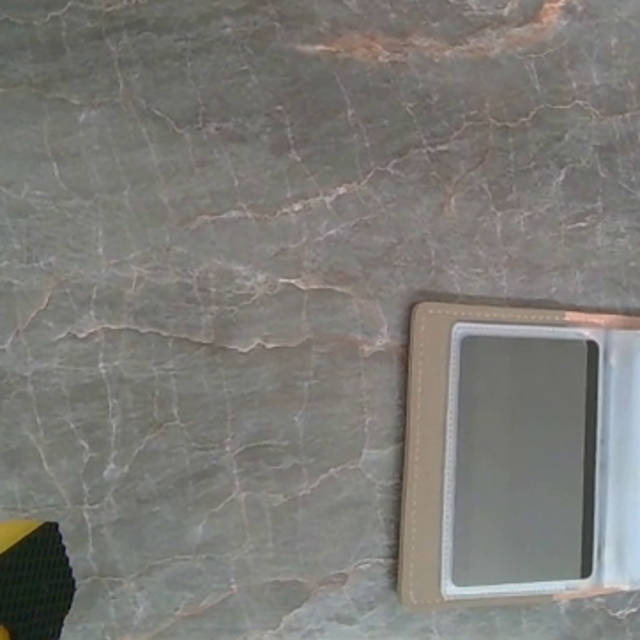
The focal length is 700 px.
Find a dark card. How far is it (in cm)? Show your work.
Location: (522, 462)
Edges: (520, 582), (528, 337)
Apparent size = sqrt((528 - 520)^2 + (582 - 337)^2) = 245 px
True size: about 8.8 cm
Distance = focal length * true size / apparent size = 700 * 8.8 / 245 = 25.1 cm
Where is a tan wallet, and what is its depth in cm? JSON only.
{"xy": [593, 458], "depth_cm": 25.5}
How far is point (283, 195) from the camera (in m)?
0.230
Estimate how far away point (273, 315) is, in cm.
22.8
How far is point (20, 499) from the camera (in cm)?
20.6
